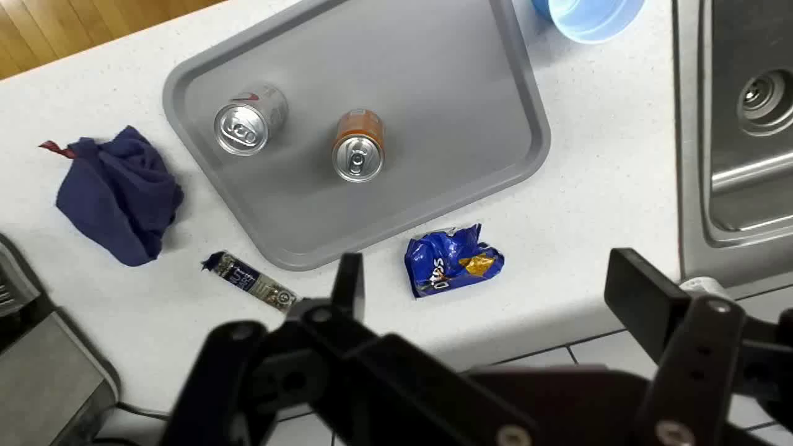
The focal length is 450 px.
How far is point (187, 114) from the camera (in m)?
0.546
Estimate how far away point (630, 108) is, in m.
0.575
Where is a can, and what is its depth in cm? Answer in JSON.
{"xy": [251, 118], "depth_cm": 45.0}
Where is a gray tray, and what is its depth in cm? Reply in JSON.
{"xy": [417, 59], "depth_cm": 53.3}
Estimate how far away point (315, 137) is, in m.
0.568
